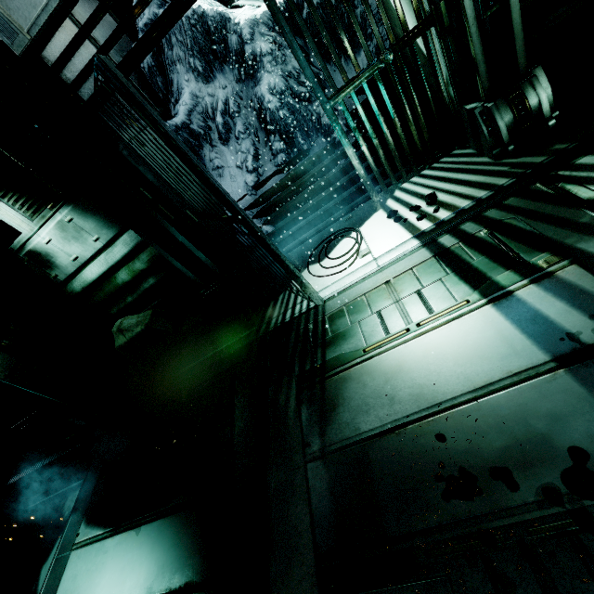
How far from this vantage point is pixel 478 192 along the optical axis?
3359 mm

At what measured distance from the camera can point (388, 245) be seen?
371 cm

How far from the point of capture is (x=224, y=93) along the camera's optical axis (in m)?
4.76

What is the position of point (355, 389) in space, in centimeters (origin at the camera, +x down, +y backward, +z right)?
(87, -278, 54)

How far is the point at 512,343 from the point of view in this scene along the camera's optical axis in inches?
88.1

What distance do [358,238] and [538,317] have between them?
2.36 meters

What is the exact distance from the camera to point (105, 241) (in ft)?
14.0

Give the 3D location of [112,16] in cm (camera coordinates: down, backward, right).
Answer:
(-517, -547, -339)

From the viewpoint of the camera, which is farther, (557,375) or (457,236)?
(457,236)

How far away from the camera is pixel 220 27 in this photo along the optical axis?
13.9 feet

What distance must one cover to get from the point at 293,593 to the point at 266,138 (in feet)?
18.0

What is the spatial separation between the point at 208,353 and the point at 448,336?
3.47 m

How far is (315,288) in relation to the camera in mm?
4062

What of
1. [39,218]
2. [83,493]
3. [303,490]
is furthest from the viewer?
[83,493]

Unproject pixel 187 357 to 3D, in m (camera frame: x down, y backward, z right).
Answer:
(1.00, -4.89, -1.81)

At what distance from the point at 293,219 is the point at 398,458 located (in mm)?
3824

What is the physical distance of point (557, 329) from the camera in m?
2.12

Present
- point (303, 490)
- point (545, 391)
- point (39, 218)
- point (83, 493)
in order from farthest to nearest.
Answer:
point (83, 493) > point (39, 218) > point (303, 490) > point (545, 391)

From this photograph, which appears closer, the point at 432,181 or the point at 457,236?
the point at 457,236

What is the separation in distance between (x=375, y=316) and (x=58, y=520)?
576 cm

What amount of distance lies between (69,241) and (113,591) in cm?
419

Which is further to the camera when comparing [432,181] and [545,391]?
[432,181]

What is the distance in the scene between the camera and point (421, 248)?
11.0 ft
